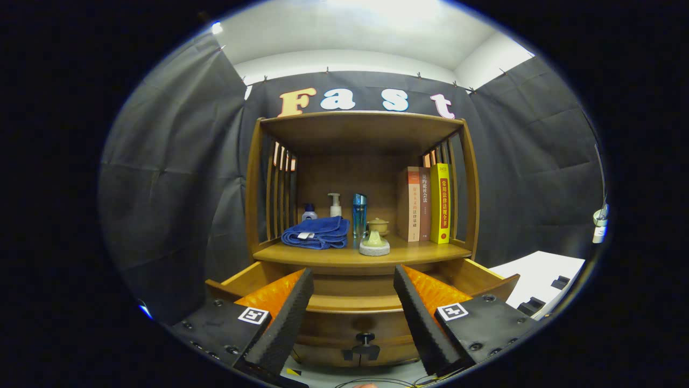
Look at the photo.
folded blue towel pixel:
[317, 233]
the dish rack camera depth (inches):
Can't see any dish rack
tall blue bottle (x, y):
[359, 215]
